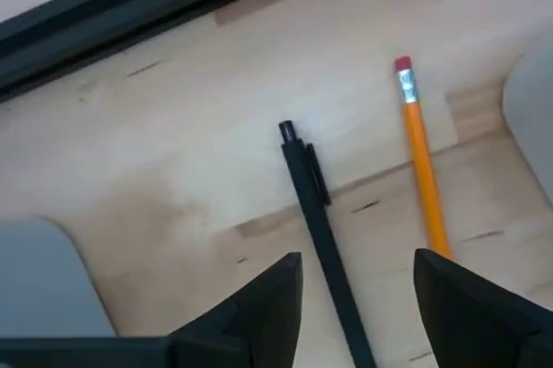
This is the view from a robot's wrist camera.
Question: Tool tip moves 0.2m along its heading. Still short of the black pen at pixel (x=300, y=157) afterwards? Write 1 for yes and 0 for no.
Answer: 0

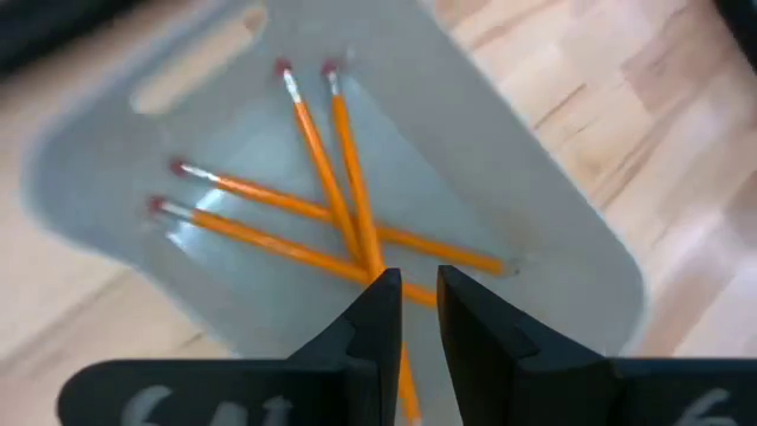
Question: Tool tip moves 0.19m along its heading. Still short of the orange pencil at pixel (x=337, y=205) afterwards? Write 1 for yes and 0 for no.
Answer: 0

